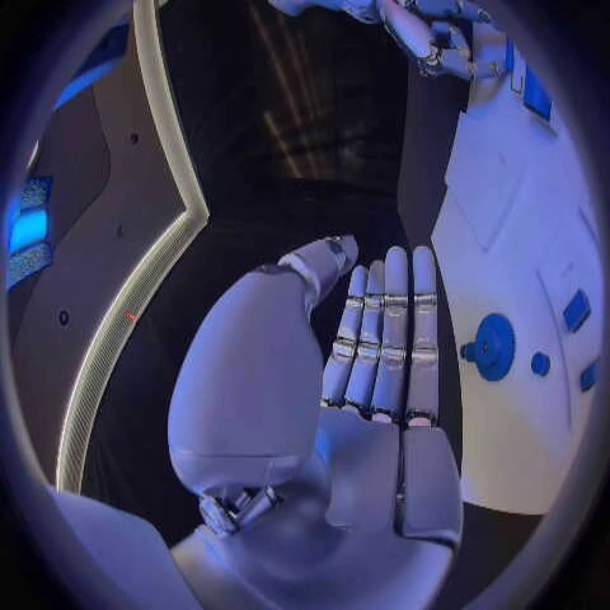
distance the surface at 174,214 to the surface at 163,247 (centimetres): 23.3
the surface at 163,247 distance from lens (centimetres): 106.0
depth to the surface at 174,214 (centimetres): 108.3
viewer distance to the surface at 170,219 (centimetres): 106.8
